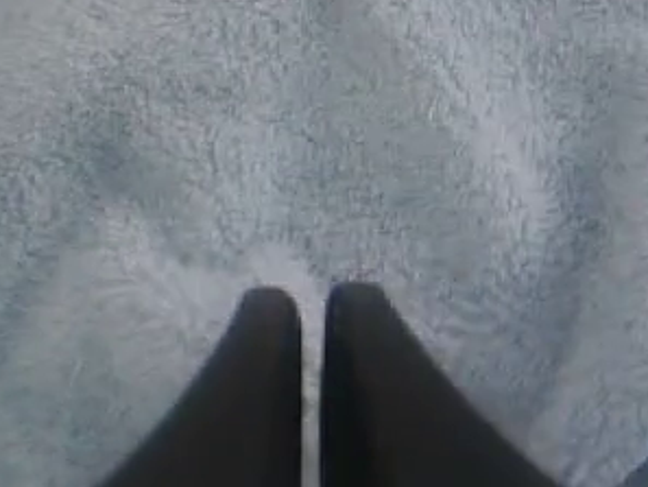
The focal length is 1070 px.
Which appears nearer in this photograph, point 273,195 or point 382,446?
point 382,446

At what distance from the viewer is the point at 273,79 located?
0.876ft

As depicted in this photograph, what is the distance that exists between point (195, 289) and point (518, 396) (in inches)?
3.00

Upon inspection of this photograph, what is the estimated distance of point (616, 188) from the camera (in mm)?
248

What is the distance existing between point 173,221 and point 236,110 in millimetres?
32

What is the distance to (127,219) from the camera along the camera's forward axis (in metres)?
0.26

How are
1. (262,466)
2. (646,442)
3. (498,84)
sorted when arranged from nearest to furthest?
(262,466) < (646,442) < (498,84)

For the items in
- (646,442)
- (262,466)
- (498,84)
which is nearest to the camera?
(262,466)

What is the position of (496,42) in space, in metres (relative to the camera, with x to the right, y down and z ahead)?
(0.043, -0.050, 0.263)

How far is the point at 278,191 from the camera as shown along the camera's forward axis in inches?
10.14

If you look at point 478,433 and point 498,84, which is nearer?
point 478,433

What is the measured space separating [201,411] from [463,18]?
0.20m

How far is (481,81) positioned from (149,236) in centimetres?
8.9

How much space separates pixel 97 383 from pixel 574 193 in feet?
0.38

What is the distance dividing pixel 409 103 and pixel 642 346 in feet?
0.26

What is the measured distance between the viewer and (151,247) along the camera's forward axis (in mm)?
257

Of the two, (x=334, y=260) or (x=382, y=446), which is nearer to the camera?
(x=382, y=446)

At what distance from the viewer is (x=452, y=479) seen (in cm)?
7.9

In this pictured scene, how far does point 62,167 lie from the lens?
0.850 feet

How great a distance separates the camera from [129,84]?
10.32 inches

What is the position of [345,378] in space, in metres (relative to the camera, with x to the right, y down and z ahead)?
(0.002, 0.012, 0.096)

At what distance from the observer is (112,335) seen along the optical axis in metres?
0.25

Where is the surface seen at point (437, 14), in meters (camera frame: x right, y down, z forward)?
(0.029, -0.058, 0.267)
